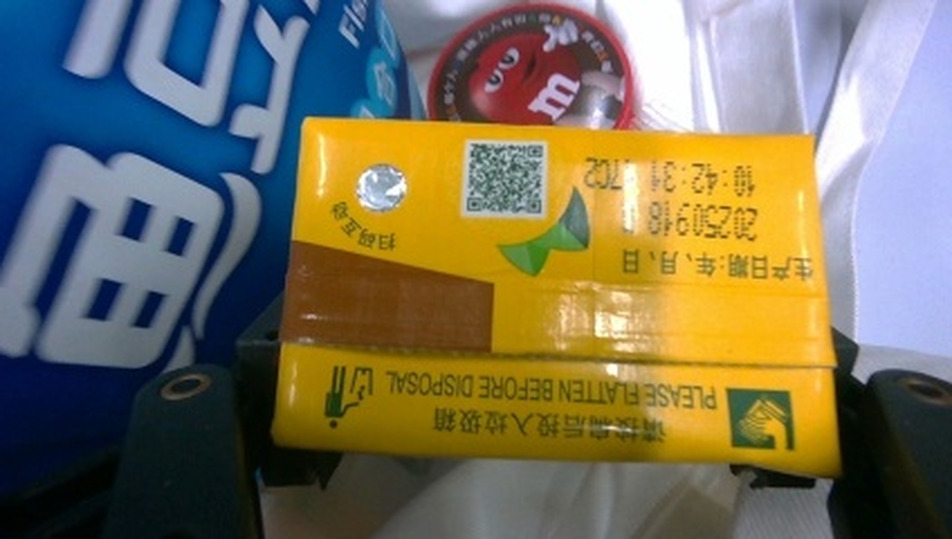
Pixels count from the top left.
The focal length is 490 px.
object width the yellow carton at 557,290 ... 4.7 centimeters
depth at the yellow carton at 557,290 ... 6.8 centimeters
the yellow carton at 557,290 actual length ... 7.7 centimeters
